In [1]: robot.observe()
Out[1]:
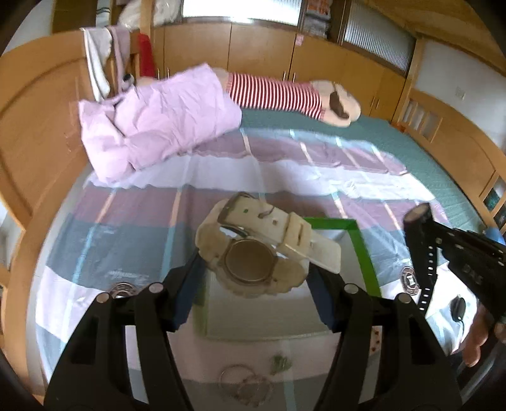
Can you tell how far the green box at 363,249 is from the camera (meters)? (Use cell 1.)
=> The green box at 363,249 appears at a camera distance of 0.314 m.
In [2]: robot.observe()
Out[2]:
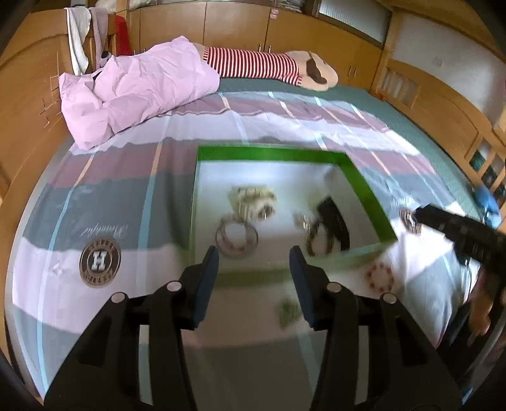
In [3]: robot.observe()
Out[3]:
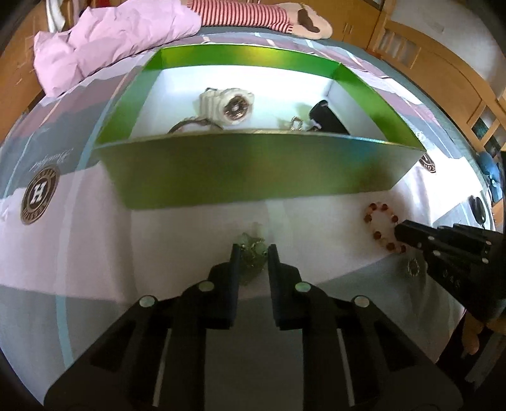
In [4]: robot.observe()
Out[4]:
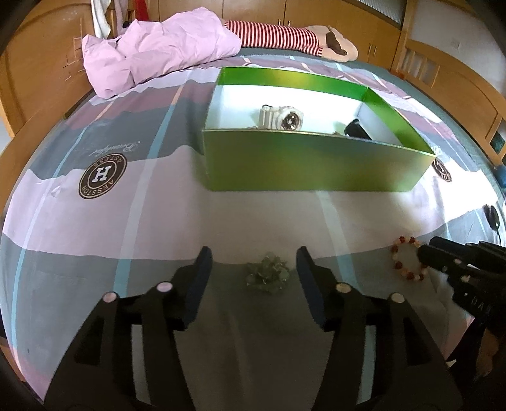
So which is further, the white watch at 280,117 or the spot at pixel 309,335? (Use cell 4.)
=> Depth comparison of the white watch at 280,117 and the spot at pixel 309,335: the farther is the white watch at 280,117.
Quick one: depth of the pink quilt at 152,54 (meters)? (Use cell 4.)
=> The distance from the camera to the pink quilt at 152,54 comes out to 0.370 m.
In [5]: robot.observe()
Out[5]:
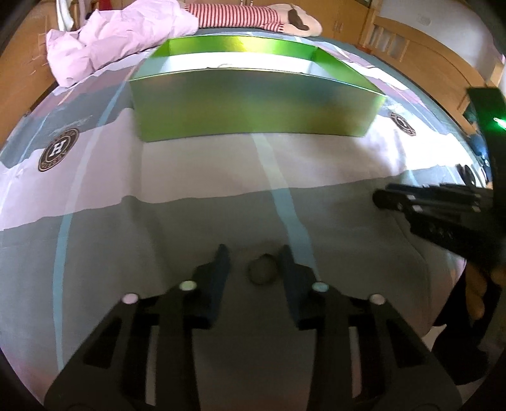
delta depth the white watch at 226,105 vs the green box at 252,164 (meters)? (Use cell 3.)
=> Subtracting the depth of the green box at 252,164 from that of the white watch at 226,105 gives 0.060 m.
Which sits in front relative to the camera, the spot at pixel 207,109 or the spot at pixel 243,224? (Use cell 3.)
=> Of the spot at pixel 207,109 and the spot at pixel 243,224, the shallower in depth is the spot at pixel 243,224.
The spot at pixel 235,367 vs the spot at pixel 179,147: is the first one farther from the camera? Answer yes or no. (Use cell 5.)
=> No.
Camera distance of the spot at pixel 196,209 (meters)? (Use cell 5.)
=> From where the picture was taken, the spot at pixel 196,209 is about 0.142 m away.
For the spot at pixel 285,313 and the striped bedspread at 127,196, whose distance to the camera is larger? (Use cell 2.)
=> Out of the spot at pixel 285,313 and the striped bedspread at 127,196, the one further from the camera is the striped bedspread at 127,196.
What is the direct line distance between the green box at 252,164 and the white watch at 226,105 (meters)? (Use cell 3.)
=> A straight line from the green box at 252,164 to the white watch at 226,105 would be 0.099 m long.
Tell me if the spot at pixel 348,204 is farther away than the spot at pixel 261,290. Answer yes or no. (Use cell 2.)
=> Yes.
